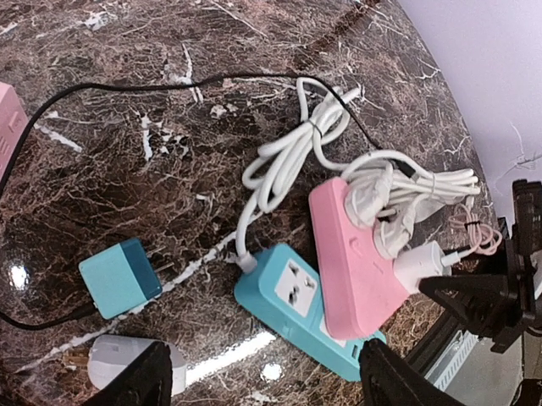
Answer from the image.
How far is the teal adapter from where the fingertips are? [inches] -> approximately 4.5 inches
